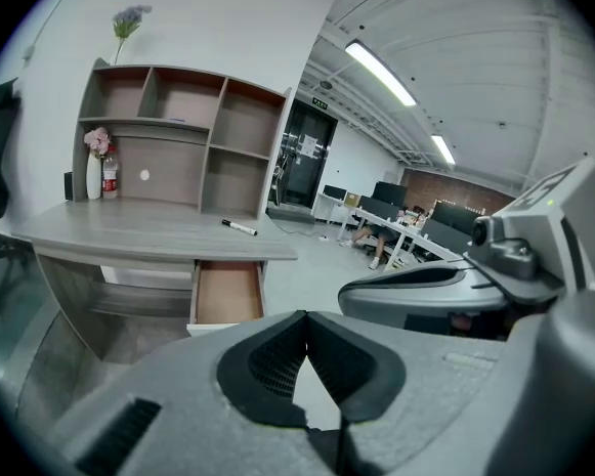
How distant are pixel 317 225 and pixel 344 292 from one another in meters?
3.621

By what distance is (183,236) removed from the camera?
1.261ft

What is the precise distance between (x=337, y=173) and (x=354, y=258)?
2496mm

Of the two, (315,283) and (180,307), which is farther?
(315,283)

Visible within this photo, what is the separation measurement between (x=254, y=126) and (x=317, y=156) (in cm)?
339.1

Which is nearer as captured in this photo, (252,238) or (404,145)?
(252,238)

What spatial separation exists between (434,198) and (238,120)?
219.84 inches

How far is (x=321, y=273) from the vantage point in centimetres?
177.7

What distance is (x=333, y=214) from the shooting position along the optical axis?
13.595 ft

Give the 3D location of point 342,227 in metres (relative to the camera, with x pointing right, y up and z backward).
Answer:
(0.911, 0.209, -3.038)

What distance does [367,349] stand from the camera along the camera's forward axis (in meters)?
0.052

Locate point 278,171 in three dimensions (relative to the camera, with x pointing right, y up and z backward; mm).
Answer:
(-338, 1134, -2505)

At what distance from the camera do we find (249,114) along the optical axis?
1.911 ft

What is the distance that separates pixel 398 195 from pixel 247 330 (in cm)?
263.8

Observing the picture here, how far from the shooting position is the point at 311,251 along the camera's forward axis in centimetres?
229.6

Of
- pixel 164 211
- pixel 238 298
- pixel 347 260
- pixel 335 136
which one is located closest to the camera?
pixel 238 298

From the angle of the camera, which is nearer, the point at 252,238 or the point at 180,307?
the point at 252,238

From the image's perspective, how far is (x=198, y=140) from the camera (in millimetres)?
544

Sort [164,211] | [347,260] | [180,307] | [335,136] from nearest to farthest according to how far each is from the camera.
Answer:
[164,211] < [180,307] < [347,260] < [335,136]

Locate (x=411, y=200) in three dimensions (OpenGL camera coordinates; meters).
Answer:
(3.881, 1.307, -4.451)

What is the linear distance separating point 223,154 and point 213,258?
52.8cm

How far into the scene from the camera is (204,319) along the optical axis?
0.360 m

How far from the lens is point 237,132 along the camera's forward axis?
60.2 cm
